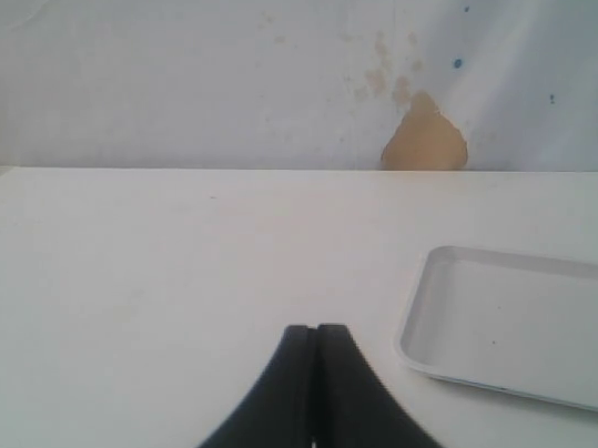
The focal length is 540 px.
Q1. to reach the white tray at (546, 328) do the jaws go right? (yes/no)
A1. yes

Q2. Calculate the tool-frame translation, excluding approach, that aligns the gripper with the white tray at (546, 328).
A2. 18.2 cm to the right; 16.2 cm down

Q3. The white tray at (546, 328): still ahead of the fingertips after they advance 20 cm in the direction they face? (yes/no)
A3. yes

